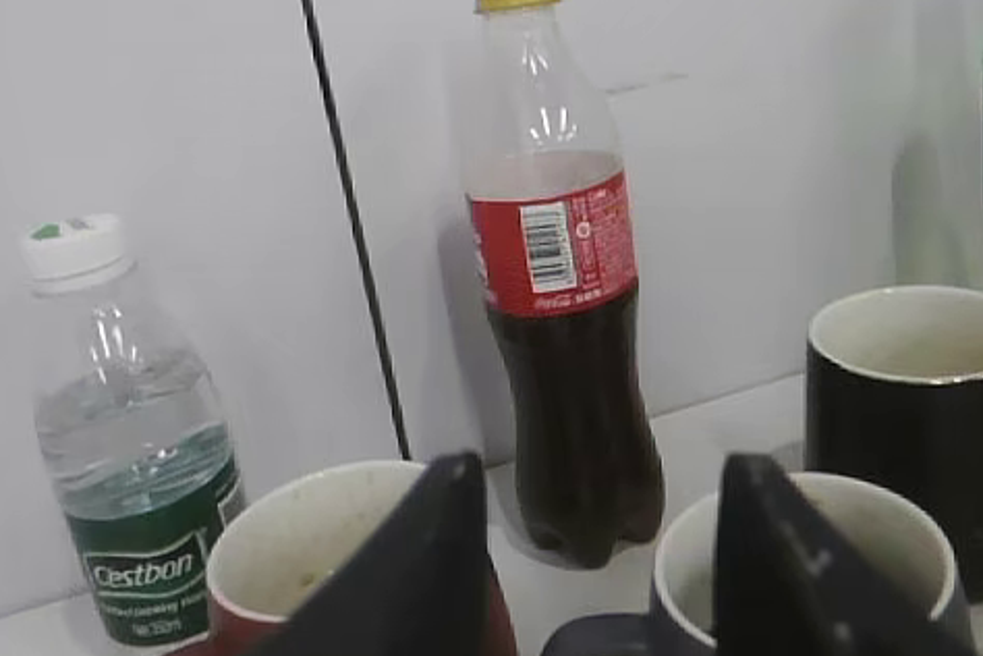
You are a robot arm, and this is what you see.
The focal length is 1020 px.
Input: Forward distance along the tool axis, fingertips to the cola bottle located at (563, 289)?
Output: Around 9.6 inches to go.
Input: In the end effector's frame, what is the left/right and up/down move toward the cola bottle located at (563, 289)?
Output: It's 0.3 inches left and 2.8 inches down.
